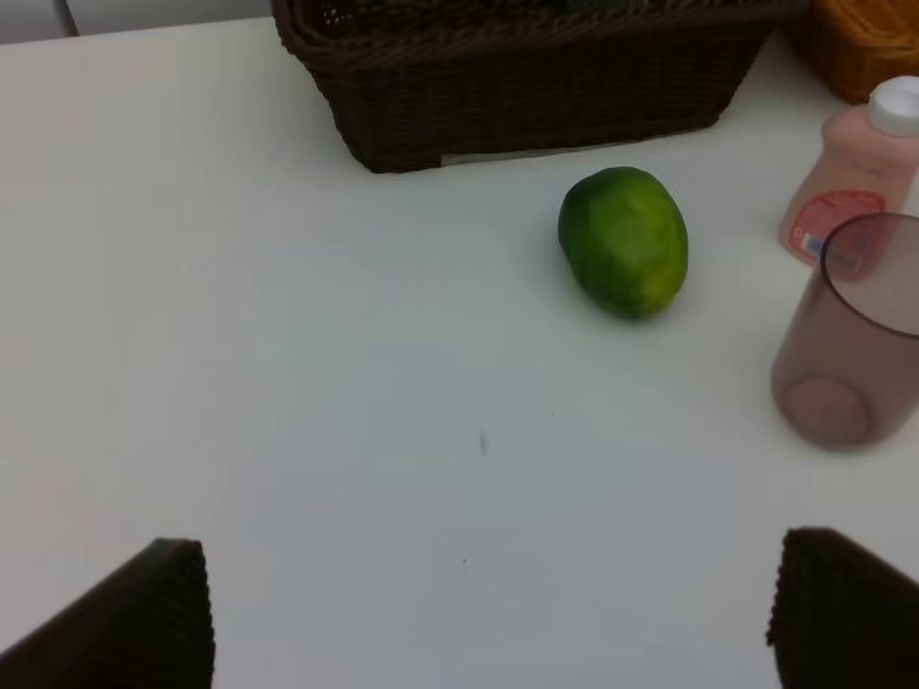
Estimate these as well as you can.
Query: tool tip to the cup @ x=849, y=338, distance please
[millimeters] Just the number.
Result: 288
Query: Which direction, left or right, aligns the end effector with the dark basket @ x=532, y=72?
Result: right
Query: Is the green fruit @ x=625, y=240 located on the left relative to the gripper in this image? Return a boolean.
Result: false
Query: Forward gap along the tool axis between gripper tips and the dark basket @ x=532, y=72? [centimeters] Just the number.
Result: 40
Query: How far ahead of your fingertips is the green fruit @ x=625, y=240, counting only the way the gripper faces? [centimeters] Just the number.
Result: 32
